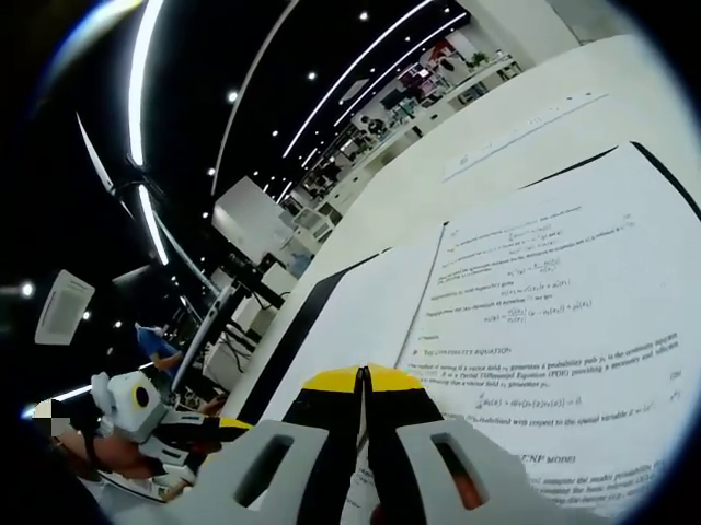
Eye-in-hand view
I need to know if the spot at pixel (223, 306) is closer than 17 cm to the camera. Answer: No
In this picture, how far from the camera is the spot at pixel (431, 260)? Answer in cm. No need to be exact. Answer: Close to 19 cm.
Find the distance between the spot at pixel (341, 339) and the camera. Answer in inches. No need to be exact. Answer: The camera is 8 in from the spot at pixel (341, 339).
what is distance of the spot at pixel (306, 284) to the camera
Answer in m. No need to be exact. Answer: Close to 0.51 m.
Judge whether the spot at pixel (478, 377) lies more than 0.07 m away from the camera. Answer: Yes
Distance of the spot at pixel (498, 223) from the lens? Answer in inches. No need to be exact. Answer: About 6 in.
